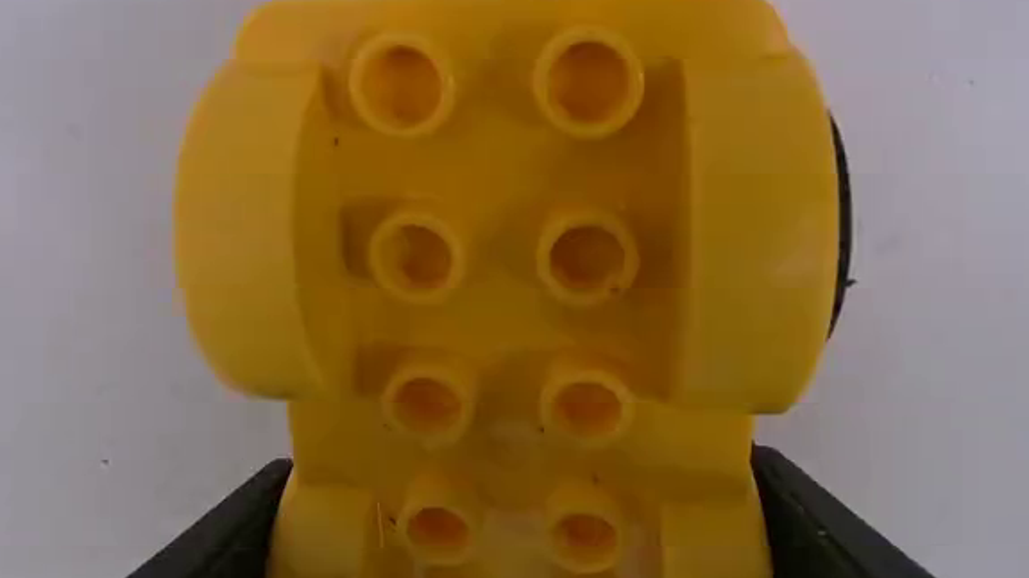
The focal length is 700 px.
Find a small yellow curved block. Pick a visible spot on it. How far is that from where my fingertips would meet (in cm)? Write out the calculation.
Where the fingertips would meet: pixel (520, 491), depth ≈ 9.5 cm
Small yellow curved block: pixel (514, 235), depth ≈ 6.5 cm
Ahead = object depth - fingertip depth = 6.5 - 9.5 = -3.0 cm
Right of the fingertips ≈ -0.1 cm
Down from the fingertips ≈ -3.5 cm
Distance = sqrt(ahead^2 + right^2 + down^2) = sqrt((-3.0)^2 + (-0.1)^2 + (-3.5)^2) = 4.6 cm
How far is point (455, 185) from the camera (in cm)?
6.5
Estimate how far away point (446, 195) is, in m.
0.065
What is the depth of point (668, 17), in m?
0.062
